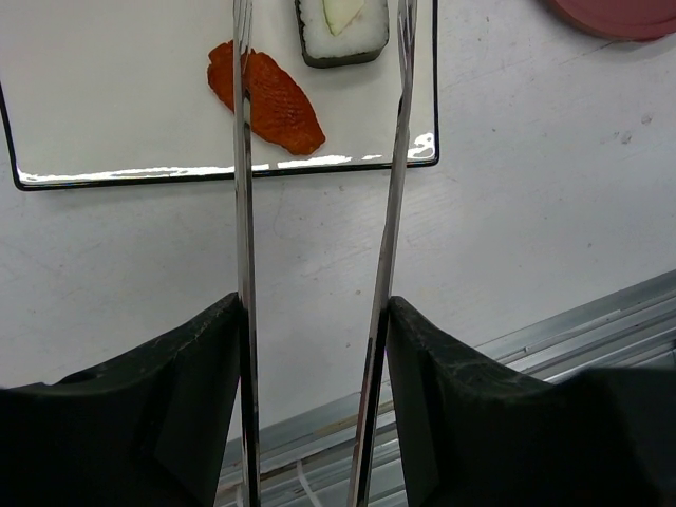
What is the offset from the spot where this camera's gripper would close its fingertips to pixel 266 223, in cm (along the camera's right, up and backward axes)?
(-3.2, 3.7, -9.5)

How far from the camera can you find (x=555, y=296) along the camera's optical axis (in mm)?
279

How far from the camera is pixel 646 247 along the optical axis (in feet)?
0.90

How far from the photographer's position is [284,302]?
10.21 inches

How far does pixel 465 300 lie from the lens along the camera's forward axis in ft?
0.89

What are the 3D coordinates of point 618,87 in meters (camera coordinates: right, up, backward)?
(0.170, 0.100, -0.242)

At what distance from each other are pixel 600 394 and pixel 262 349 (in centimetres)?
24.6

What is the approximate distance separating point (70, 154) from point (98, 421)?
0.19 meters

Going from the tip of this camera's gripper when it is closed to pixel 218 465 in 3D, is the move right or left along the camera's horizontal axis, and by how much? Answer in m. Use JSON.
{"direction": "left", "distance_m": 0.026}

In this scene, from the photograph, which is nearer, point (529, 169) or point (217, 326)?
point (217, 326)

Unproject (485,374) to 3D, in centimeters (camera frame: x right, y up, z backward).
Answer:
(2.9, -2.2, -7.7)

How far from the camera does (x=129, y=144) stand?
0.21m

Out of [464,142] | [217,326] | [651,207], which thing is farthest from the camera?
[651,207]

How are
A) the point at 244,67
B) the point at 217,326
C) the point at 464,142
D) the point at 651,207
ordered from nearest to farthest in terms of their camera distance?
the point at 217,326 → the point at 244,67 → the point at 464,142 → the point at 651,207

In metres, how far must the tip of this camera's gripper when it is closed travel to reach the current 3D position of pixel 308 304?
0.11

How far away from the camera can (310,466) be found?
0.30m

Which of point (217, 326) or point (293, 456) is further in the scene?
point (293, 456)

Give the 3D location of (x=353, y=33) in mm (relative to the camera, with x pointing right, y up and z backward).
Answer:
(11, 103, -190)

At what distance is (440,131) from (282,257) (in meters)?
0.12

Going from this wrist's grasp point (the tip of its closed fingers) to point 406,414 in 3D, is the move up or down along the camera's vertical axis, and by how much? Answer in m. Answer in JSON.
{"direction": "down", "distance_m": 0.025}

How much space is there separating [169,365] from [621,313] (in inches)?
12.39

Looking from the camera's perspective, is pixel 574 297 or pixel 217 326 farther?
pixel 574 297

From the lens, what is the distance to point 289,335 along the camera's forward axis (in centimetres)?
26.6

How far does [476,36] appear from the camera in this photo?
8.92 inches

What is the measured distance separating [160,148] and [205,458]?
164 mm

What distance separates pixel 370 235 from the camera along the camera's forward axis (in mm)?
253

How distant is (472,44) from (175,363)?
8.98 inches
